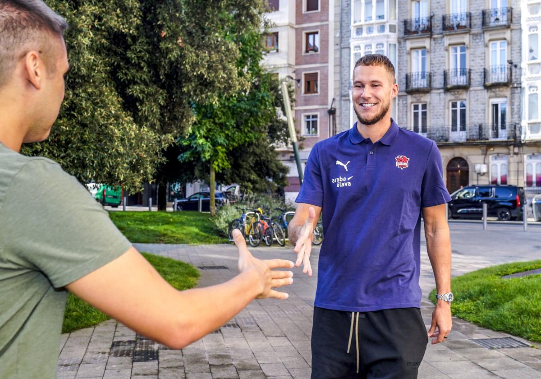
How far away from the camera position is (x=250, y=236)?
1872 centimetres

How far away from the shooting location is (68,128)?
10.3 metres

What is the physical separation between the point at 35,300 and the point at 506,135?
4183 cm

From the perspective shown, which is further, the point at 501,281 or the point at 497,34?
the point at 497,34

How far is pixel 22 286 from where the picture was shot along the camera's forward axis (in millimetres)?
1341

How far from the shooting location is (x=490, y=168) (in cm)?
4078

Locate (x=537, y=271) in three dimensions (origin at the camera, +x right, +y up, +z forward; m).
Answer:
(4.52, -1.39, 11.12)

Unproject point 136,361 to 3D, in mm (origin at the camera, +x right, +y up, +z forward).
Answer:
(-1179, -1512, 5777)

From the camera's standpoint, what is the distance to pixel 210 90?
537 inches

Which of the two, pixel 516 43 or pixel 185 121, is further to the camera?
pixel 516 43

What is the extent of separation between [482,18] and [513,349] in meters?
38.7

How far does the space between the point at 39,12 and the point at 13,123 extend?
264 millimetres

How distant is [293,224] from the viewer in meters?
3.25

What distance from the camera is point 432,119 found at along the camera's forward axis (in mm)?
42625

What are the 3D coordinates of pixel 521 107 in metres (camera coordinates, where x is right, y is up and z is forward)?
(15.37, 5.00, 40.19)

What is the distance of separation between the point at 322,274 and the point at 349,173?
1.73ft

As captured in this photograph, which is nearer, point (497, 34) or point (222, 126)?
point (222, 126)

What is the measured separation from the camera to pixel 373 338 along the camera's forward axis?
3.05 m

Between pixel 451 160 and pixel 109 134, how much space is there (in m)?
34.4

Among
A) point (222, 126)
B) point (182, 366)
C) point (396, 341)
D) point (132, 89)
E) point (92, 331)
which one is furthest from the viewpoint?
point (222, 126)

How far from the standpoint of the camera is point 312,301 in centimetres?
926

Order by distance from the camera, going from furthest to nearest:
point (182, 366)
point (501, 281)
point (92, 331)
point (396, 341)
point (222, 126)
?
point (222, 126)
point (501, 281)
point (92, 331)
point (182, 366)
point (396, 341)

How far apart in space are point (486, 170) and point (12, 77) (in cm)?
4146
